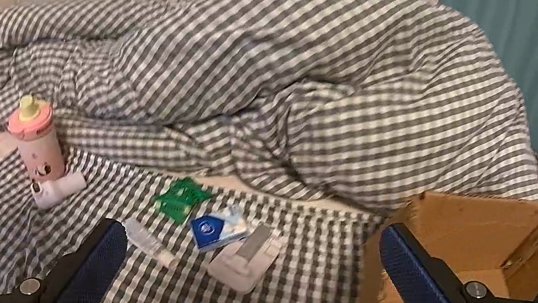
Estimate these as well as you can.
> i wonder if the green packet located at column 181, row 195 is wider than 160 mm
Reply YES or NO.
NO
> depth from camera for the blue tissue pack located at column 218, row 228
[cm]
39.2 cm
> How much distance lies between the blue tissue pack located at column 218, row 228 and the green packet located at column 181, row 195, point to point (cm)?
9.3 cm
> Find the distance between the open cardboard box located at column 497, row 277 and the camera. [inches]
12.5 in
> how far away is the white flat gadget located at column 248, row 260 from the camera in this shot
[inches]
14.4 in
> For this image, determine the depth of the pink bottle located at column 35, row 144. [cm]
40.6 cm
